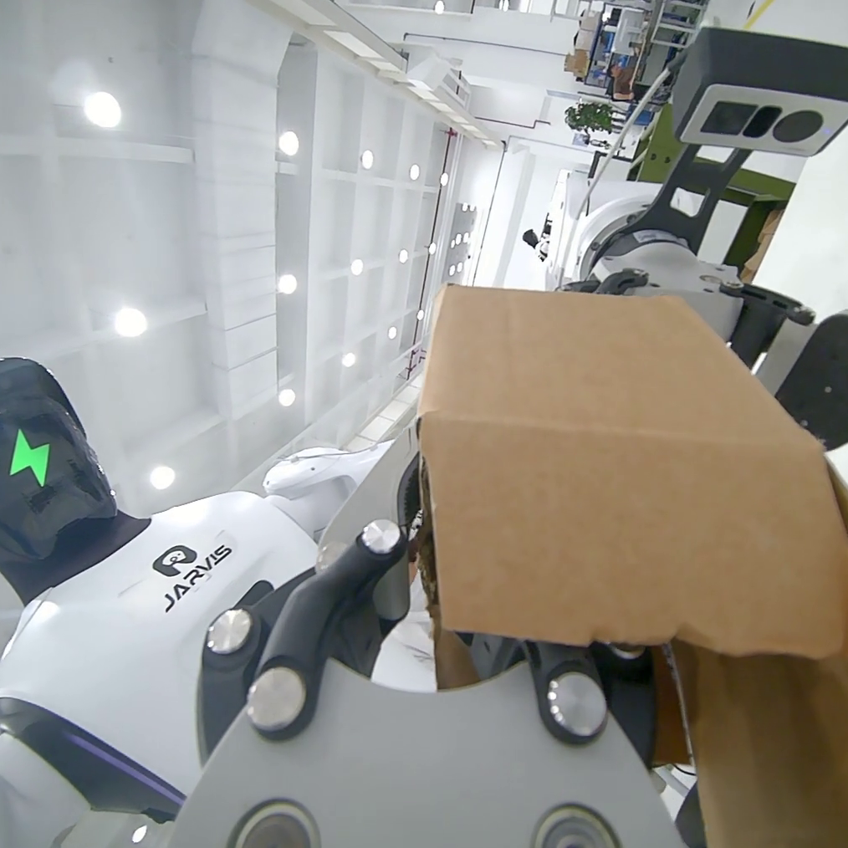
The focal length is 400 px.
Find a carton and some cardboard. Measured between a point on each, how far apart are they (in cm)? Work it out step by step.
Carton: pixel (837, 731), depth ≈ 5.2 cm
Cardboard: pixel (621, 486), depth ≈ 6.5 cm
Gap in the image plane ≈ 4.7 cm
Depth gap = 6.5 − 5.2 = 1.3 cm
Total distance = √(gap in the image plane² + depth gap²) = √(4.7² + 1.3²) = 4.9 cm
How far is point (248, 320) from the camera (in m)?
4.511
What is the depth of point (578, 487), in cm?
6.5
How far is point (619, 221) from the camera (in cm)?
25.0
